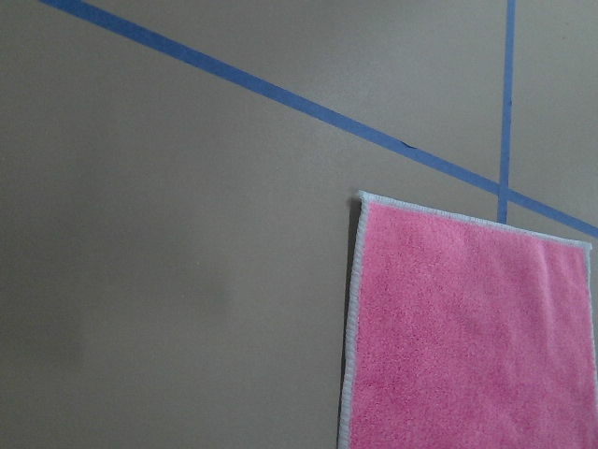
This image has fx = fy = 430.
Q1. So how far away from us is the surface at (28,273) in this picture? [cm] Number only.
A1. 20.4

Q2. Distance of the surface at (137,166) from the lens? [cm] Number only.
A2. 23.2

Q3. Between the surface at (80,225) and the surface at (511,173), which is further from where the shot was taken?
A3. surface at (511,173)

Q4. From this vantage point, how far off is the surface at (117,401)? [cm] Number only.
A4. 21.1

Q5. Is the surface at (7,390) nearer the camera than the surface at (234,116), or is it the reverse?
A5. surface at (7,390)

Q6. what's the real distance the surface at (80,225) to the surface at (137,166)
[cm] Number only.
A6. 4.2

